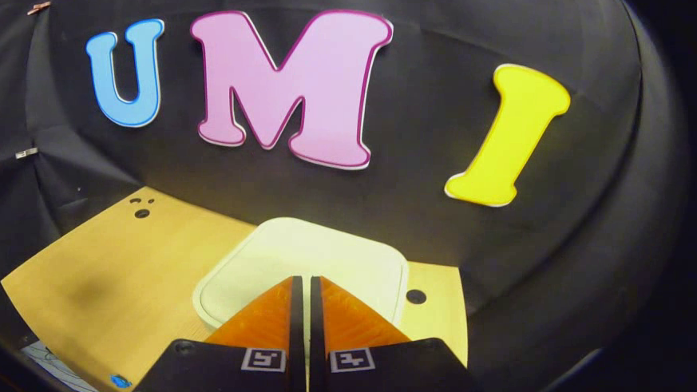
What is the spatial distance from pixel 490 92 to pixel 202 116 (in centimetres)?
52.5

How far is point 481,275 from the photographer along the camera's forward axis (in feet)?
2.010

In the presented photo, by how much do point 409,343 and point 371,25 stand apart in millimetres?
394

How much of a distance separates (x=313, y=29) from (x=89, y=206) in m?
1.127

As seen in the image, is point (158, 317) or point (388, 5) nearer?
point (388, 5)

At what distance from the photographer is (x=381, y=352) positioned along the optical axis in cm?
7.2

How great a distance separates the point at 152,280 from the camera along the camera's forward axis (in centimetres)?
43.4

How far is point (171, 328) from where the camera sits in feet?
1.136

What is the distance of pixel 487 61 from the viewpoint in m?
0.297

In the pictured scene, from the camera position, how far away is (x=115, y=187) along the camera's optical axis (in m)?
0.687

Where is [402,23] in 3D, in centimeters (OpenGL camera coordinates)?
(9.1, 27.1, -28.6)

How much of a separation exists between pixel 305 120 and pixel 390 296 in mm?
322

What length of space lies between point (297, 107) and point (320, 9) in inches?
7.34

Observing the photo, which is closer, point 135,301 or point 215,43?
point 215,43

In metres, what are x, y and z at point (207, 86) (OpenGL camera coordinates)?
(-0.255, 0.227, -0.383)

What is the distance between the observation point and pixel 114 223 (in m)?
0.548

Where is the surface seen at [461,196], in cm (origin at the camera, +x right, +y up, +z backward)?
(21.2, -0.6, -45.3)

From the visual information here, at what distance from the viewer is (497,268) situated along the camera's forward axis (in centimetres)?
58.3

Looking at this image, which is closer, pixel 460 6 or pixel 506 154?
pixel 460 6

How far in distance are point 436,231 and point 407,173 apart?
18.5 centimetres

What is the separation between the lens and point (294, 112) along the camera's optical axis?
15.53 inches
